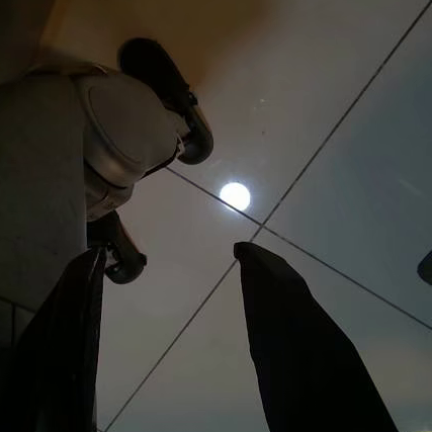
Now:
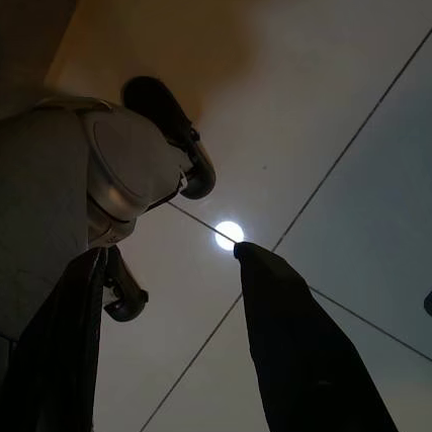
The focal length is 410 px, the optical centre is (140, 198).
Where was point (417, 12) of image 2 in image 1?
[394, 63]
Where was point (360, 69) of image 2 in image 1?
[341, 112]
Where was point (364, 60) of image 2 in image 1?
[345, 104]
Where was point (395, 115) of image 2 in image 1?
[372, 157]
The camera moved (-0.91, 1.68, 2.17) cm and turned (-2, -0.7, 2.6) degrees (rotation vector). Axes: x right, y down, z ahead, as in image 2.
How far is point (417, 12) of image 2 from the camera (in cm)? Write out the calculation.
Match in image 1: (394, 63)
Lens distortion: small
With the camera's turn undone = (394, 63) rotated by (2, 0.7, -2.6) degrees = (397, 34)
Disparity in y = 34 − 12 = 22 px
Pixels from centre = 34 − 198 = -164 px
Depth = (focal length × move down − pixels from centre × move ahead) / disparity = (410 × 1.68 − (-164) × 2.17) / 22 = (688.8 − (-355.88)) / 22 = 1044.68 / 22 = 47.5 cm
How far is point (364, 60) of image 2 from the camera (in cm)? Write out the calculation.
Match in image 1: (345, 104)
Lens distortion: small
With the camera's turn undone = (345, 104) rotated by (2, 0.7, -2.6) degrees = (348, 79)
Disparity in y = 79 − 60 = 19 px
Pixels from centre = 79 − 198 = -119 px
Depth = (focal length × move down − pixels from centre × move ahead) / disparity = (410 × 1.68 − (-119) × 2.17) / 19 = (688.8 − (-258.23)) / 19 = 947.03 / 19 = 49.8 cm
